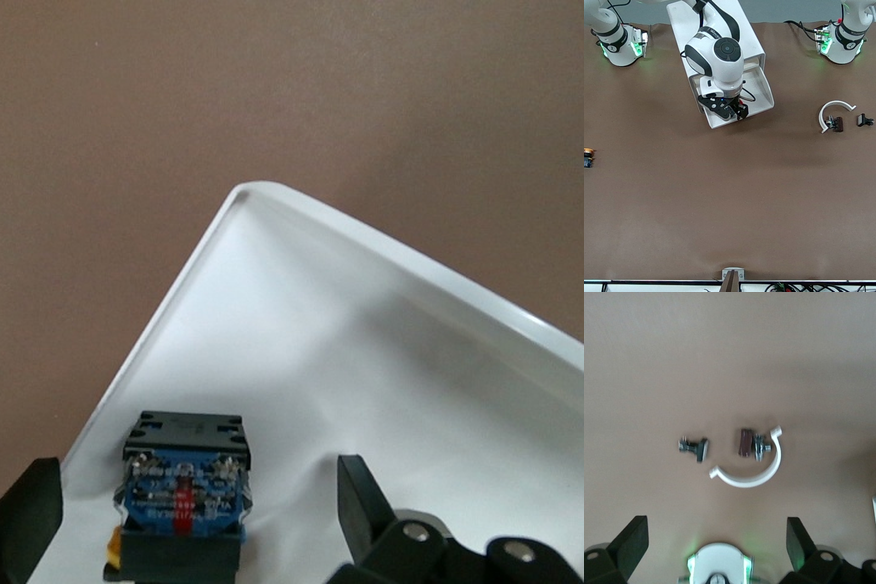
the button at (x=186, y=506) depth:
13 cm
